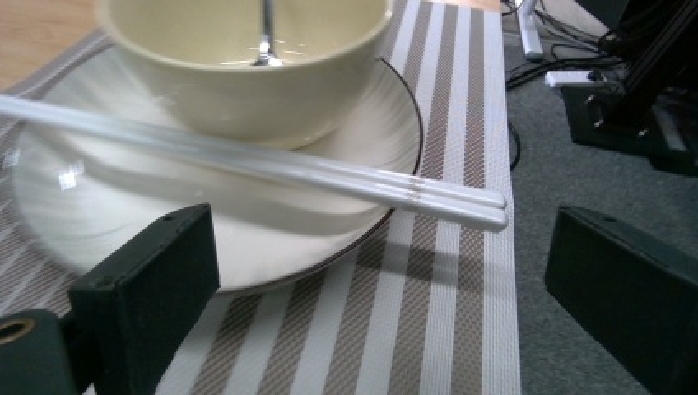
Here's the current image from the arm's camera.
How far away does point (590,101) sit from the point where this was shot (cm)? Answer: The camera is 122.8 centimetres from point (590,101).
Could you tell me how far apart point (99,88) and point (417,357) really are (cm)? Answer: 20.4 centimetres
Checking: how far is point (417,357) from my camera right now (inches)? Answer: The camera is 5.4 inches from point (417,357).
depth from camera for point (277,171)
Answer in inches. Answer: It's about 5.6 inches away.
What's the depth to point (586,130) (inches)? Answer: The camera is 45.2 inches from point (586,130).
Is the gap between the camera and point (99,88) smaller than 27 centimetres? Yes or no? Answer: Yes.
